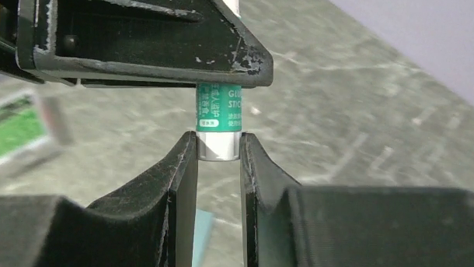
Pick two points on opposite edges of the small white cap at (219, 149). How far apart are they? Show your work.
Real size ~ 1.1 cm
Edge pixels: (219, 132), (219, 160)
Size in the image = 160 - 132 = 28 px
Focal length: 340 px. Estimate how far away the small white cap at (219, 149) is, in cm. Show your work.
Distance from the camera = focal length * real size / size in the image = 340 * 1.1 / 28 = 13.4 cm
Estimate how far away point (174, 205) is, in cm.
7.7
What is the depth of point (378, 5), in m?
0.581
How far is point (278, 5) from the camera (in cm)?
65.1
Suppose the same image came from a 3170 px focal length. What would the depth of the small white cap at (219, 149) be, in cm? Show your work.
Distance from the camera = focal length * real size / size in the image = 3170 * 1.1 / 28 = 124.5 cm
